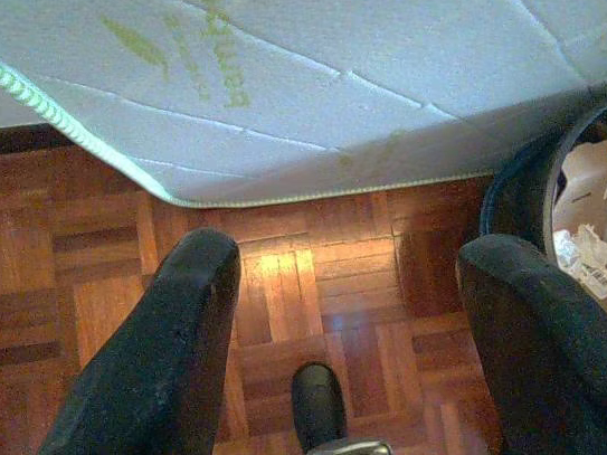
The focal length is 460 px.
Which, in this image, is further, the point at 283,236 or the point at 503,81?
the point at 283,236

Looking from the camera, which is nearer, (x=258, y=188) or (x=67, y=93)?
(x=67, y=93)

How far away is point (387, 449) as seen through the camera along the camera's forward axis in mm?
326

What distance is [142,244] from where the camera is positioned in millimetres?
671

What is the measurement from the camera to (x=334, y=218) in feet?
2.217

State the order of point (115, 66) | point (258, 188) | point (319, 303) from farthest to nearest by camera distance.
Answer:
1. point (319, 303)
2. point (258, 188)
3. point (115, 66)

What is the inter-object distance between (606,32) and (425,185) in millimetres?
390

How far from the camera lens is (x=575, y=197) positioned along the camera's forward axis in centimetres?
49.2

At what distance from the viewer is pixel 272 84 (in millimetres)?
296

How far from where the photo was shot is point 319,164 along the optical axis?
1.677 feet

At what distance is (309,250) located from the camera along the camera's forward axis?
26.45 inches

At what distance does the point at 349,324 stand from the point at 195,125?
0.408m

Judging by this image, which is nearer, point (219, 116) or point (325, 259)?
point (219, 116)

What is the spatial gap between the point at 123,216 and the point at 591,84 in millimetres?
600

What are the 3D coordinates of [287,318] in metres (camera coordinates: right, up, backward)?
(-0.022, -0.131, -0.662)

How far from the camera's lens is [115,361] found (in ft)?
0.201

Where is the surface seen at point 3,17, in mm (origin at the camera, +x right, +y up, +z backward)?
(-129, 90, -200)

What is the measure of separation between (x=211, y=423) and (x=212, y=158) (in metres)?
0.375

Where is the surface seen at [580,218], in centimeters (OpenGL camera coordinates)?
(32.1, 1.0, -51.6)

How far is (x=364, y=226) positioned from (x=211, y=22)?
0.482 metres

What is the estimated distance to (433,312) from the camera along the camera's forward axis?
0.658 meters

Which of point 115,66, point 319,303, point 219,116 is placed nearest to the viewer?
point 115,66

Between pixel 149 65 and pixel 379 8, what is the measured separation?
0.416 feet
